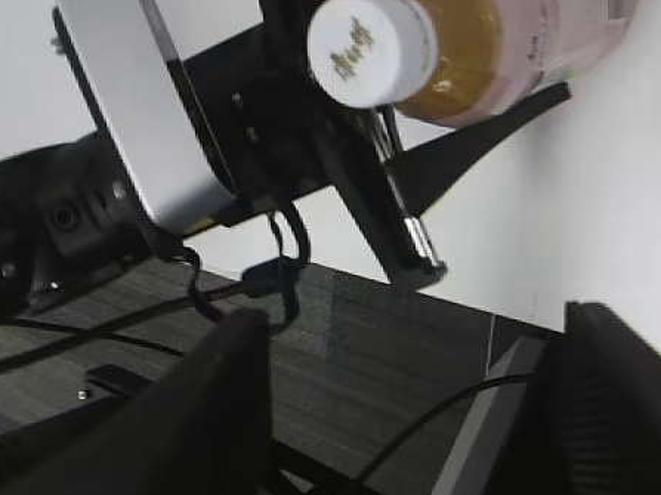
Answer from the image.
Operator: Between the bottle located at (468,22) and the image centre, which has the smaller pixel x-coordinate, the centre or the object?
Robot: the centre
Operator: Would the bottle located at (468,22) be on the right or left hand side of a person facing the camera head-on?
Robot: left
